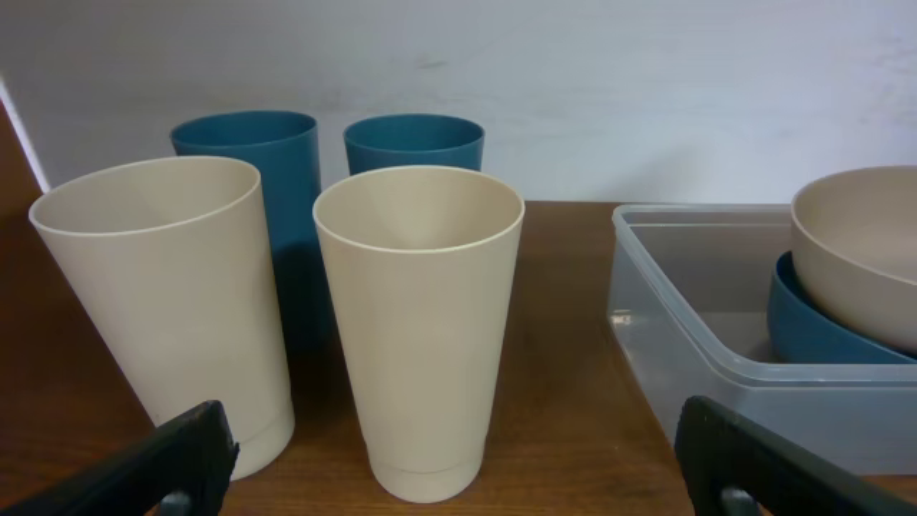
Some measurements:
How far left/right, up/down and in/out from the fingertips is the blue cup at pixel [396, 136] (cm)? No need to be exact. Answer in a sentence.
You'd move 4 cm to the left, 1 cm up and 26 cm forward.

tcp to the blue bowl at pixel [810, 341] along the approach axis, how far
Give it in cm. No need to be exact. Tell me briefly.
18 cm more.

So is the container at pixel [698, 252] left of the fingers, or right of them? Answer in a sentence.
For the container at pixel [698, 252], it's right.

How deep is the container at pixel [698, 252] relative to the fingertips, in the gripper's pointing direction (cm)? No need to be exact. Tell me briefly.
Approximately 28 cm.

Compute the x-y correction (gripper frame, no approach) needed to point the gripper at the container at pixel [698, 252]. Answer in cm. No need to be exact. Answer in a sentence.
To line the gripper up with the container at pixel [698, 252] in its own frame, it should move 20 cm to the right and 9 cm down.

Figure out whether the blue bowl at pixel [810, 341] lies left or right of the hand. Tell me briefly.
Confirmed: right.

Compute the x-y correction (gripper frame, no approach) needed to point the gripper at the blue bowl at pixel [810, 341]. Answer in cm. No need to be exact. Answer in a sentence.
The alignment correction needed for the blue bowl at pixel [810, 341] in the gripper's own frame is 23 cm to the right and 11 cm down.

